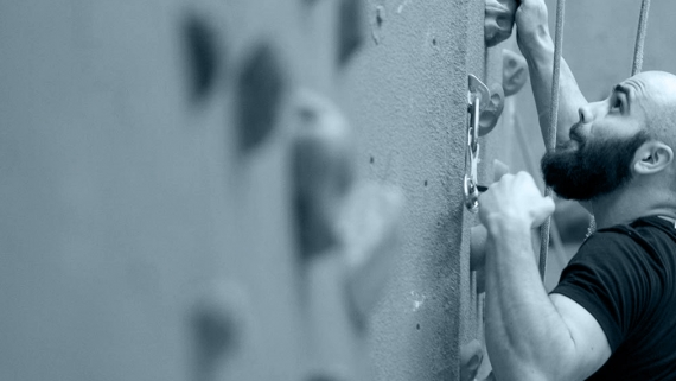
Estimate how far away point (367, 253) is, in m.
1.042
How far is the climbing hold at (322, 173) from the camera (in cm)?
91.5
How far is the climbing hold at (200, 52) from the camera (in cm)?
72.0
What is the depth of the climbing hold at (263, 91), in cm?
79.9
